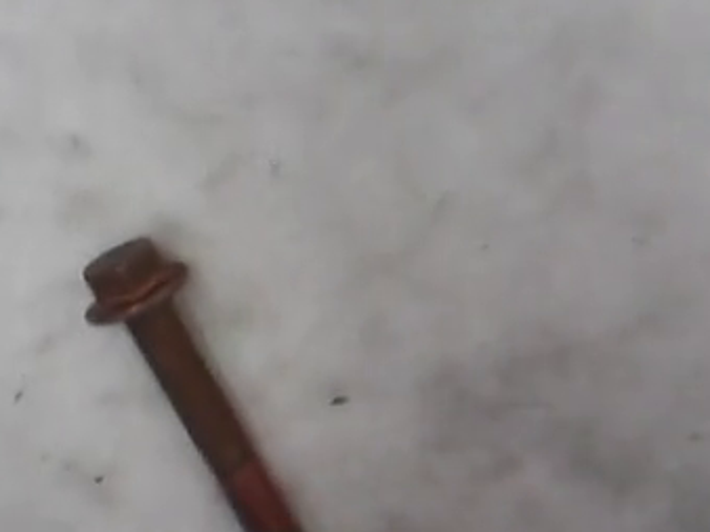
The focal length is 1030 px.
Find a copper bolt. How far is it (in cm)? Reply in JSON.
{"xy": [133, 278], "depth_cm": 18.0}
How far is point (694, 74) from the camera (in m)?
0.18
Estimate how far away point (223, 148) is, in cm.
18.7
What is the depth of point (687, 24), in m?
0.18
